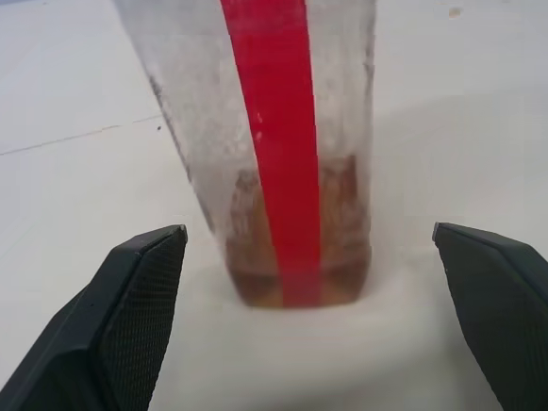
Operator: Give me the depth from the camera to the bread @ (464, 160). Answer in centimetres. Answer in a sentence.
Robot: I don't see the bread anywhere in the frame.
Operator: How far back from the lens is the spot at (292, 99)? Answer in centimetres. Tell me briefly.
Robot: Looks like 7 centimetres.
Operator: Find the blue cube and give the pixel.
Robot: I can't answer that: there isn't a blue cube in the photo.
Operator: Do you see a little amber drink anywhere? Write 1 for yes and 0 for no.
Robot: 1
